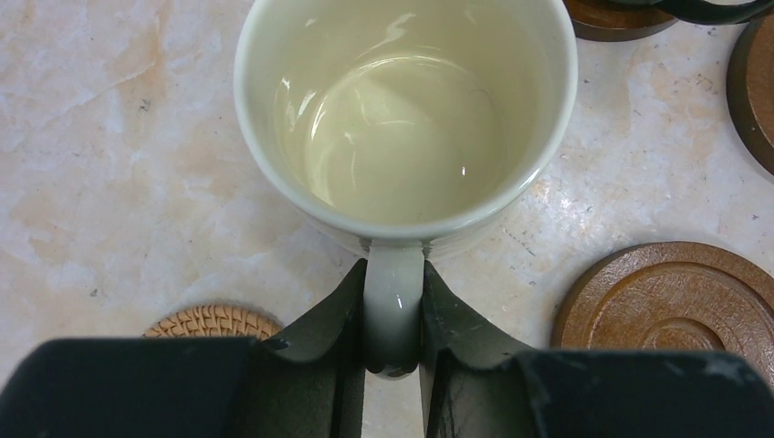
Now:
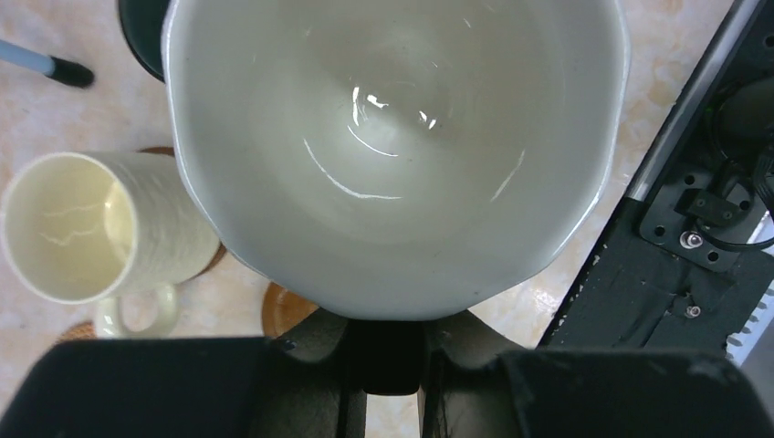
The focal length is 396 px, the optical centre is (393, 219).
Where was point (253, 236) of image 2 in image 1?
moved
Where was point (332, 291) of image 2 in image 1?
moved
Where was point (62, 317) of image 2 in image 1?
[168, 290]
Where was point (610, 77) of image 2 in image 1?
moved
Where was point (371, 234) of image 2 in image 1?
moved
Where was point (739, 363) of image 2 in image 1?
on the gripper
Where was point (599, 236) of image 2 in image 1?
out of view
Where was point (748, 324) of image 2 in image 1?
out of view
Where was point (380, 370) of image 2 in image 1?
moved
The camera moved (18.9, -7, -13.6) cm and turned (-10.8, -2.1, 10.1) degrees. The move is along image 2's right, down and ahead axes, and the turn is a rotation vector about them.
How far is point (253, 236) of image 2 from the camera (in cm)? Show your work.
Match in image 1: it moved, so can't triangulate
Depth by eye: about 7.9 cm
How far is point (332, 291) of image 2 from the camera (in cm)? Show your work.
Match in image 1: it moved, so can't triangulate
Depth by eye: about 8.1 cm
